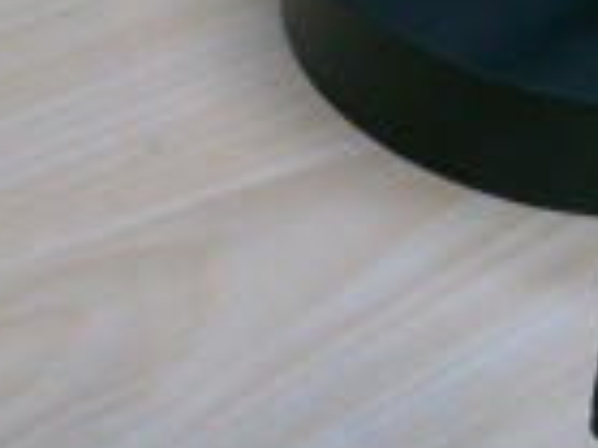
What distance separates pixel x=385, y=286 from the camera (centimetres)? No need to be exact.
Answer:
19 centimetres
Distance, pixel x=544, y=118 to pixel x=324, y=62 (centimetres)? No need to be exact.
Answer:
5 centimetres
what is distance of pixel x=324, y=62 to the camera
(in centimetres) No need to be exact.
Answer:
22 centimetres
Could you estimate how far pixel x=544, y=118 is from the camera (centimetres)? No need to be exact.
Answer:
19 centimetres
how far pixel x=385, y=286 from pixel x=397, y=204
(in centimetres) No need to be exact.
Answer:
2 centimetres
Measure how far pixel x=372, y=122 and pixel x=161, y=364 are from each other. (in centimetres) No need to be exact.
Answer:
7 centimetres
Work out which of pixel x=397, y=204 and pixel x=161, y=364 is closer to the camera.
Answer:
Pixel x=161, y=364
